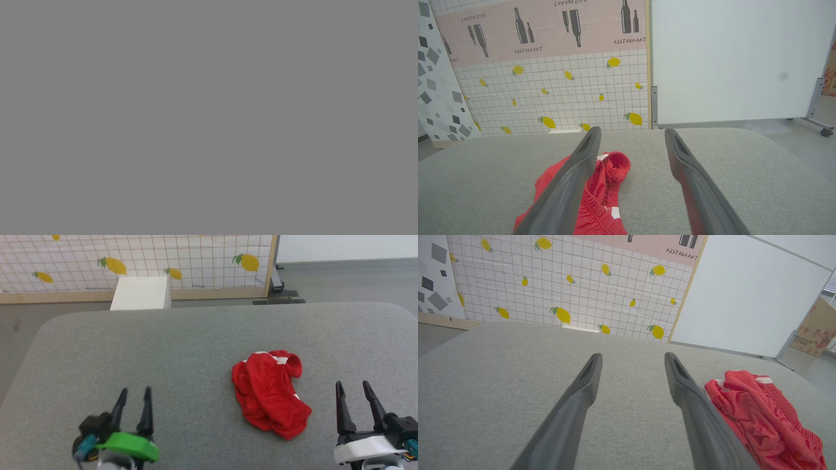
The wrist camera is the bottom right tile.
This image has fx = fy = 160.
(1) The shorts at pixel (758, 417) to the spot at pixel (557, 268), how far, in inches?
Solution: ~38in
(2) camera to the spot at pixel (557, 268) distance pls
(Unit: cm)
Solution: ~82cm
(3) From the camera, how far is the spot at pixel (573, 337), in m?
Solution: ~0.43m
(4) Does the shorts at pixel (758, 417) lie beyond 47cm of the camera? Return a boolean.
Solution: False
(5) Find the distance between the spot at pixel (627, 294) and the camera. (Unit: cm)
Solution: ~91cm
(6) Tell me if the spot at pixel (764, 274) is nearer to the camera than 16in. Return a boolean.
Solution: False
